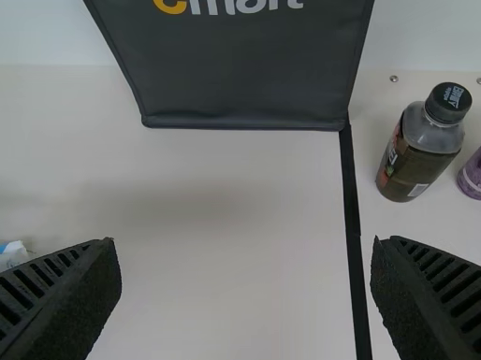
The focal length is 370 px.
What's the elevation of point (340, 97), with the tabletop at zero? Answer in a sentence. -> It's 2.5 inches up.
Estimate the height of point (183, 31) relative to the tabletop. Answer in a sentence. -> It's 6.4 inches up.
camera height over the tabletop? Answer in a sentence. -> It's 17.1 inches up.
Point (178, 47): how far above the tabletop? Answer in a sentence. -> It's 5.5 inches up.
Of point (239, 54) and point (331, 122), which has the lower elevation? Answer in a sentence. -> It's point (331, 122).
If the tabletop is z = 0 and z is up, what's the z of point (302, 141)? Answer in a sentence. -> Its height is 0.0 inches.
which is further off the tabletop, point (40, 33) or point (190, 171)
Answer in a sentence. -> Point (40, 33) is higher.
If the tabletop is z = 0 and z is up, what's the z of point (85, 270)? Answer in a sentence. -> It's 13.6 inches up.
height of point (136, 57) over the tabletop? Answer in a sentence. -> Its height is 5.0 inches.
